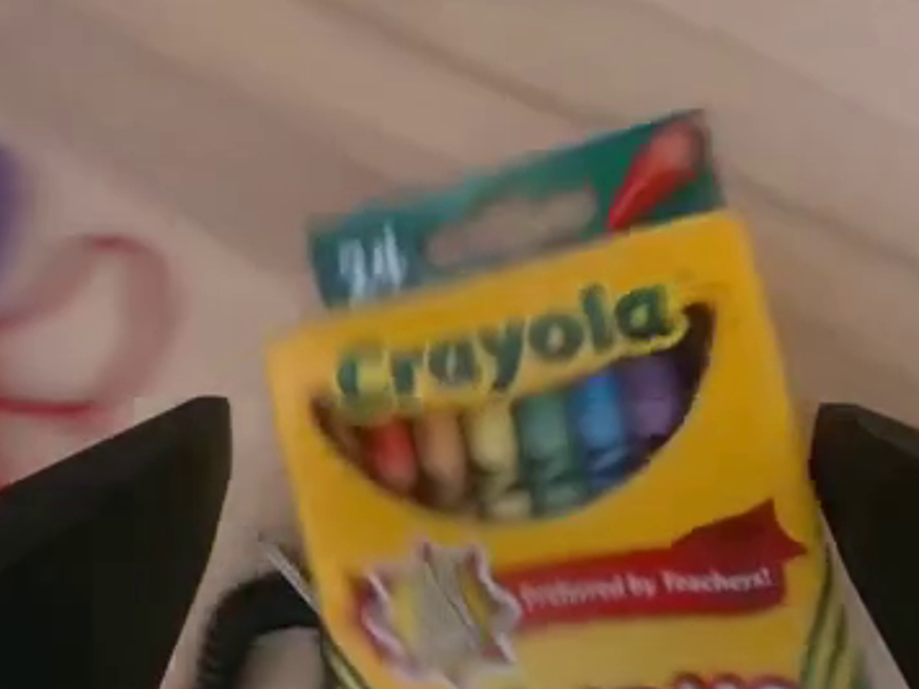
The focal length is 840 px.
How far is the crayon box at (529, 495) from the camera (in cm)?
11.5
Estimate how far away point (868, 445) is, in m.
0.094
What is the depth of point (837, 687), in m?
0.108
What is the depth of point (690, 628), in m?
0.109
